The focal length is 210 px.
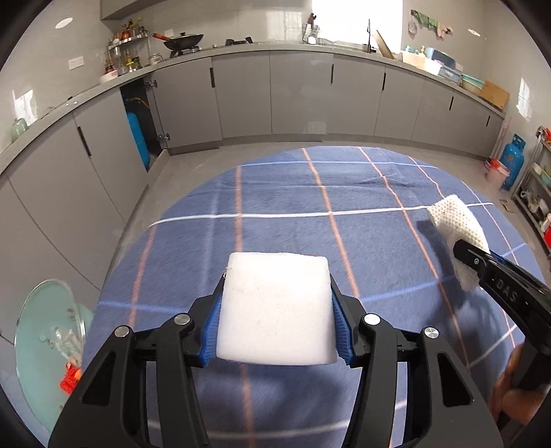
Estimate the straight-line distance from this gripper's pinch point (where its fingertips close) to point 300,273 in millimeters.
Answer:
32

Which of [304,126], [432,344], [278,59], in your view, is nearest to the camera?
[432,344]

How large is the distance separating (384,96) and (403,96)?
0.624ft

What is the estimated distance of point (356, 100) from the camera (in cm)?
131.3

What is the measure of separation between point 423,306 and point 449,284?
0.046 meters

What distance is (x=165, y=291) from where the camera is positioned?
14.9cm

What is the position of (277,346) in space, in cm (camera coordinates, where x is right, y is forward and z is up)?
(0.1, 8.3, -5.2)

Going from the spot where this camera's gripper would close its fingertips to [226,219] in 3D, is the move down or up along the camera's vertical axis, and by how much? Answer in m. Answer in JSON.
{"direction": "up", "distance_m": 0.042}

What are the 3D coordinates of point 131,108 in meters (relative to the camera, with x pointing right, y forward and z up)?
(-1.062, 1.118, 0.875)

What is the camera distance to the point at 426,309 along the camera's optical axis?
0.457 ft

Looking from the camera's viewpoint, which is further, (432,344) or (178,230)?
(178,230)

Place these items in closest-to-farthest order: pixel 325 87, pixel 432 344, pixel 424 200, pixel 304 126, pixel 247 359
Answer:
pixel 432 344, pixel 247 359, pixel 424 200, pixel 325 87, pixel 304 126

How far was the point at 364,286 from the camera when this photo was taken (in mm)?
160

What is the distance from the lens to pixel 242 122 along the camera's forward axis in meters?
1.420

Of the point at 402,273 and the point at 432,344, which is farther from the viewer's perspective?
the point at 402,273

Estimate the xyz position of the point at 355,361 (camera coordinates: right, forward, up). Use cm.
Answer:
(2.9, 6.3, -4.9)

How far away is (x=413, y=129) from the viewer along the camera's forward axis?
1482mm

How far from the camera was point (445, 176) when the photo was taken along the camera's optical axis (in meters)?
0.261

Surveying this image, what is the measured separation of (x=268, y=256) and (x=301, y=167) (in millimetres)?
178

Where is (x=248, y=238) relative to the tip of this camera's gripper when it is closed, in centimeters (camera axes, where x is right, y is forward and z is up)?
(-2.4, 5.7, 2.4)

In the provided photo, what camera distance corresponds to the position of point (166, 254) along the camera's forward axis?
173 mm

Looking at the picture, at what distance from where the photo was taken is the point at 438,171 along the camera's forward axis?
10.58 inches

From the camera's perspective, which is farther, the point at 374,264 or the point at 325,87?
the point at 325,87

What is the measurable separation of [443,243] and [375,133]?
170.4 centimetres

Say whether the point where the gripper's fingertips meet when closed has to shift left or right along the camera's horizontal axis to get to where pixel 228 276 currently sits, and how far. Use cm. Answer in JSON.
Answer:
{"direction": "left", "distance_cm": 2.3}

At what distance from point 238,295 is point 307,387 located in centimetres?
8.4

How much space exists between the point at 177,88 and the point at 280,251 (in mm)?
1526
